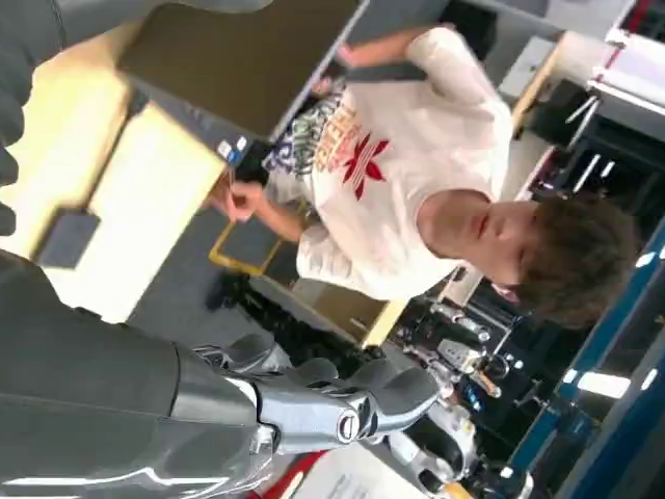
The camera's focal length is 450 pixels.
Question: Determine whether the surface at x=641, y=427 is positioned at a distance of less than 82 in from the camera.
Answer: no

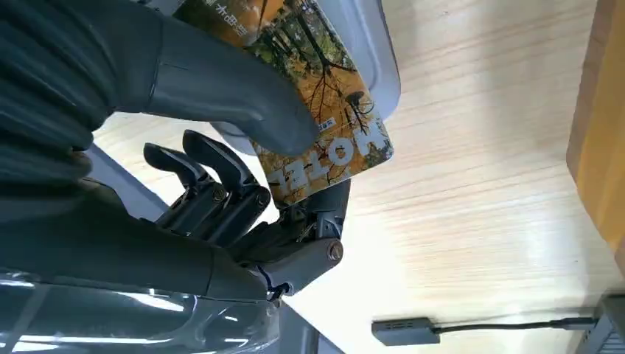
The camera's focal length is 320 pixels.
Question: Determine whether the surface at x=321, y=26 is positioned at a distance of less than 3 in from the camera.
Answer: no

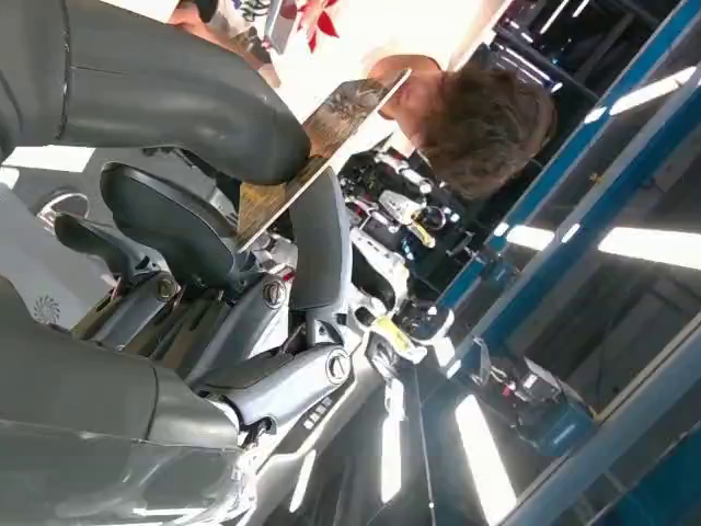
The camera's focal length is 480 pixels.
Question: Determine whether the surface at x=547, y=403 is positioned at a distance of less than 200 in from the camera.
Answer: yes

